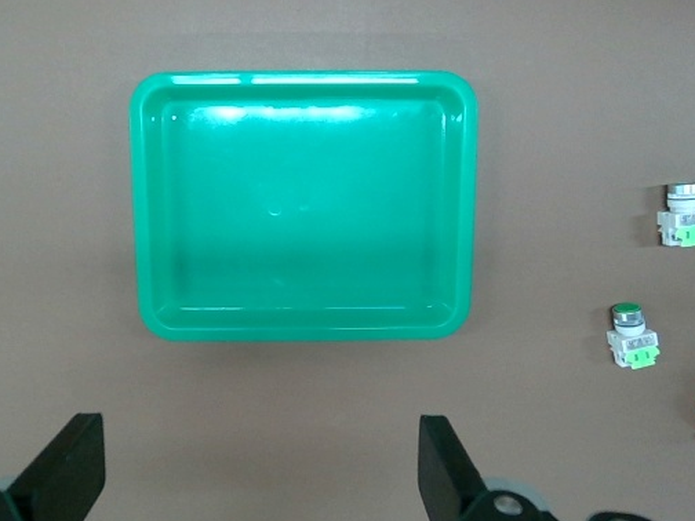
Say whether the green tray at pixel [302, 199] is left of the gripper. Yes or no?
No

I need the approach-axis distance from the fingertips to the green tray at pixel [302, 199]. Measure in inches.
Approximately 15.4 inches.

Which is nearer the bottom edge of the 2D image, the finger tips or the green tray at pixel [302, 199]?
The finger tips.

